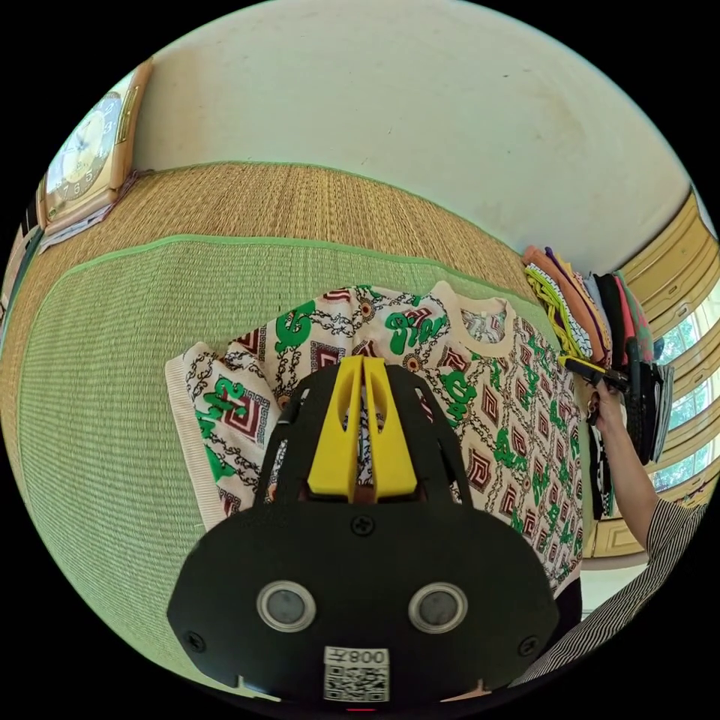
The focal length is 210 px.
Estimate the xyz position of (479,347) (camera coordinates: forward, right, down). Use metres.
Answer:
(0.290, 0.176, -0.031)

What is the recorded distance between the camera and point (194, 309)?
0.556 ft

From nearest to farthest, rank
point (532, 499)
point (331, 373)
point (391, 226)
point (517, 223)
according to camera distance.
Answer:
point (331, 373) < point (532, 499) < point (391, 226) < point (517, 223)

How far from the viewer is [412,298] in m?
0.258

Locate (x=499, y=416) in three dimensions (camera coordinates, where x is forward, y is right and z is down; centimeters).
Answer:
(26.4, 19.7, 7.0)

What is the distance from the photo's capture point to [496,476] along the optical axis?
22.7cm

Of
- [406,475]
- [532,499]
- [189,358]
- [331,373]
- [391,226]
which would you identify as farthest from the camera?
[391,226]

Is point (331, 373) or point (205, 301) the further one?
point (205, 301)

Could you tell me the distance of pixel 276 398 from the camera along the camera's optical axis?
0.174 m

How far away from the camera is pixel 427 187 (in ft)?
1.359

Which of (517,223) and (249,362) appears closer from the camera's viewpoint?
(249,362)

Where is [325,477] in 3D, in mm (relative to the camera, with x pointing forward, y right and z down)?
(65, -12, 36)

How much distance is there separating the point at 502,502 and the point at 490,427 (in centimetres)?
11.1

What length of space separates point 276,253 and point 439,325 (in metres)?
0.224

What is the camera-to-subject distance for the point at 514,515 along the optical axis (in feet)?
0.708

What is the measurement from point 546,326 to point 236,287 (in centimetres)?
72.6

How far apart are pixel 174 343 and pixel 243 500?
0.507ft

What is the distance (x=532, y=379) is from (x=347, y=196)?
506mm

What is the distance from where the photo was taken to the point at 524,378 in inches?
12.89

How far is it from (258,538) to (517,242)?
950 mm

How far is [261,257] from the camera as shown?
0.710 feet

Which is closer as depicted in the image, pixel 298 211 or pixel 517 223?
pixel 298 211

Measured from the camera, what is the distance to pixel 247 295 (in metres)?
0.196
